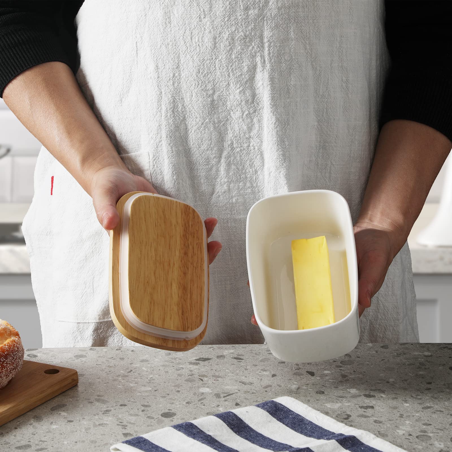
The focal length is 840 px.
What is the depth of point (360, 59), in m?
1.02
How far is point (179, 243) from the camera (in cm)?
90.0
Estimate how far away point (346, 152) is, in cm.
102.8
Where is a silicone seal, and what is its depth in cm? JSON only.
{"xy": [125, 281], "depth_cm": 82.7}
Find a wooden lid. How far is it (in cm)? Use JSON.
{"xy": [158, 272], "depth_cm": 85.9}
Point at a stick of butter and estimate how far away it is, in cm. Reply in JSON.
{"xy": [313, 282], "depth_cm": 86.3}
